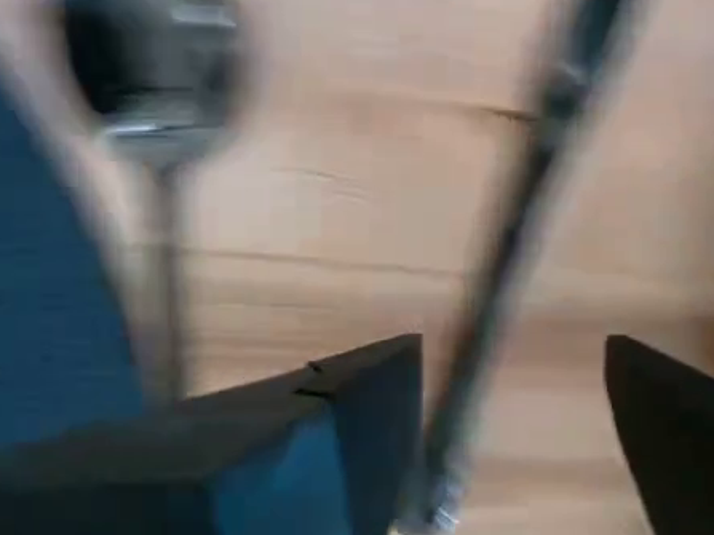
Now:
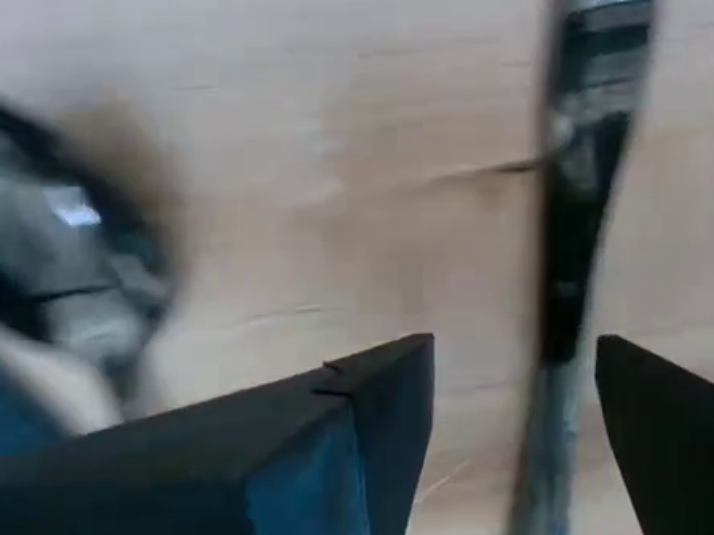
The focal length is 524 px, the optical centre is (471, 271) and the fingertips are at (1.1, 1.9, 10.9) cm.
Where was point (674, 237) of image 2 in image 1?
[599, 200]
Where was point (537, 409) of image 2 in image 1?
[476, 307]
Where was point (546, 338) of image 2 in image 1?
[497, 258]
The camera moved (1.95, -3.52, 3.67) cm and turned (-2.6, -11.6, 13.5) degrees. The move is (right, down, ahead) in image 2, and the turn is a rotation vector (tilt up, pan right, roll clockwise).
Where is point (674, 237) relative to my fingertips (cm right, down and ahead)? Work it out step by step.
Match in image 1: (599, 200)
Lens distortion: small
Corrected for the turn = (599, 200) rotated by (2.6, 11.6, -13.5) degrees = (694, 126)
Disparity in y = 126 - 237 = -111 px
Pixels from centre = 126 - 271 = -145 px
Depth = (focal length · move down - pixels from centre · move ahead) / disparity = (524 · (-3.52) - (-145) · 3.67) / (-111) = (-1844.48 - (-532.15)) / (-111) = -1312.33 / (-111) = 11.8 cm
Right of the camera = (x - centre x) · depth / focal length = (674 - 471) · 11.8 / 524 = 4.6 cm
Down from the camera = (y - centre y) · depth / focal length = (237 - 271) · 11.8 / 524 = -0.8 cm
From the fingertips = (right, down, depth) - fingertips = (4.6, -0.8, 11.8) - (1.1, 1.9, 10.9) = (3.5, -2.7, 0.9) cm
Is that point where the fingertips would close? no
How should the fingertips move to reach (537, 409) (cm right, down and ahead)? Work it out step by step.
Match in image 1: (476, 307)
Lens distortion: small
Corrected for the turn = (476, 307) rotated by (2.6, 11.6, -13.5) degrees = (588, 269)
Disparity in y = 269 - 409 = -140 px
Pixels from centre = 269 - 271 = -2 px
Depth = (focal length · move down - pixels from centre · move ahead) / disparity = (524 · (-3.52) - (-2) · 3.67) / (-140) = (-1844.48 - (-7.34)) / (-140) = -1837.14 / (-140) = 13.1 cm
Right of the camera = (x - centre x) · depth / focal length = (537 - 471) · 13.1 / 524 = 1.7 cm
Down from the camera = (y - centre y) · depth / focal length = (409 - 271) · 13.1 / 524 = 3.4 cm
From the fingertips = (right, down, depth) - fingertips = (1.7, 3.4, 13.1) - (1.1, 1.9, 10.9) = (0.6, 1.5, 2.2) cm
Is that point where the fingertips would close? no
